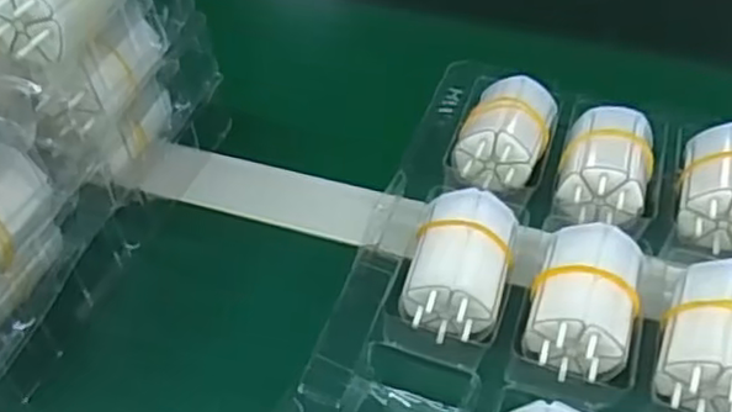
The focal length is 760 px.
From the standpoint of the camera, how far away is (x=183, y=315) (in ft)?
1.139

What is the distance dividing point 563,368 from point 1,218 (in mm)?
226

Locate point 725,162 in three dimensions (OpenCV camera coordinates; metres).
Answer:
(0.163, -0.018, 0.384)

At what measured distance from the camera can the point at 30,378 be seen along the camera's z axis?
0.936 ft

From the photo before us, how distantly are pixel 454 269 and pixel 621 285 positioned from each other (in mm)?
64

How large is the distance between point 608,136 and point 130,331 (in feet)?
0.797

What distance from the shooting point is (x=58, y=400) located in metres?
0.296

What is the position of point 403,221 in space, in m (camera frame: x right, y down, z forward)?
(0.015, 0.008, 0.353)

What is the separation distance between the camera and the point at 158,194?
362 mm

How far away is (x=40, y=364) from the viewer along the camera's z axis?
291mm

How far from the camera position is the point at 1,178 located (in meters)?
0.265

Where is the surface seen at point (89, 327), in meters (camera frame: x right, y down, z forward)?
(-0.122, 0.053, 0.317)

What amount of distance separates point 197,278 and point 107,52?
11.0cm

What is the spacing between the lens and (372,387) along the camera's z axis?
304mm

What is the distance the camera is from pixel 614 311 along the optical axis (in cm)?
31.1

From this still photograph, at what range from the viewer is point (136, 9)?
328 mm

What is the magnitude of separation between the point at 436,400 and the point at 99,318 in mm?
151
